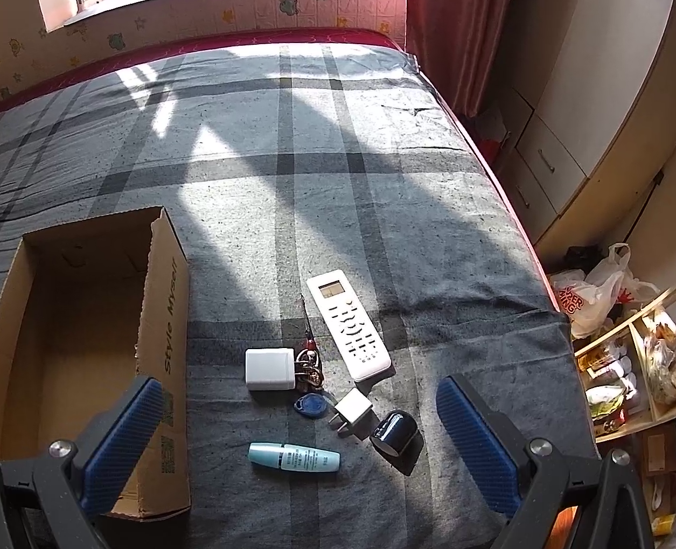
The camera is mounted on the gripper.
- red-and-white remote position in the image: Not found
- remote pixel: (348, 332)
